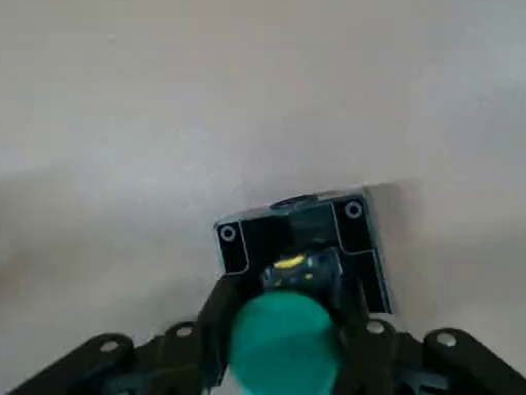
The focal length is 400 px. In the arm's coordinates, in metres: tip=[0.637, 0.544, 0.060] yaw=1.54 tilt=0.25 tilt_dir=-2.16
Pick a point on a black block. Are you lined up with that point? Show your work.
Black block: pixel (366, 263)
Going straight down, the gripper lands at: (292, 289)
Gap right in the image ≈ 0.028 m
Gap up in the image ≈ 0.007 m
Image right, in the arm's axes = (cos(yaw), sin(yaw)) = (cos(1.54), sin(1.54)) = (0.031, 1.000)
Image up, in the arm's axes = (-sin(yaw), cos(yaw)) = (-1.000, 0.031)
Move = gap right × image right + gap up × image up = 0.028 × (0.031, 1.000) + 0.007 × (-1.000, 0.031) = (-0.006, 0.028) m
New position = tip + move = (0.637, 0.544) + (-0.006, 0.028) = (0.631, 0.572) m
Length of the move = √((-0.006)² + 0.028²) = 0.029 m
Lined up (within 0.02 m)? 0.029 ≥ 0.02, so no
